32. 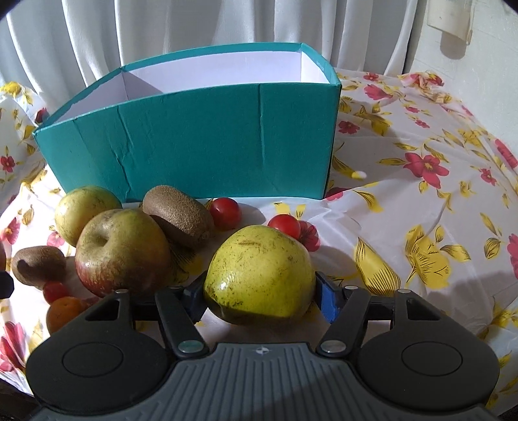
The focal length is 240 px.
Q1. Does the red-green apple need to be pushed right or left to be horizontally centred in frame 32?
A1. right

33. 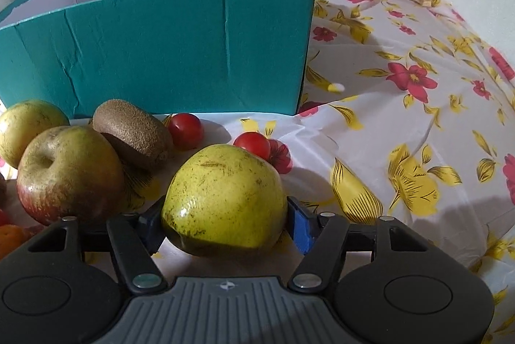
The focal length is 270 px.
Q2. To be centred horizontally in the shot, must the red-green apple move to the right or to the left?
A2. right

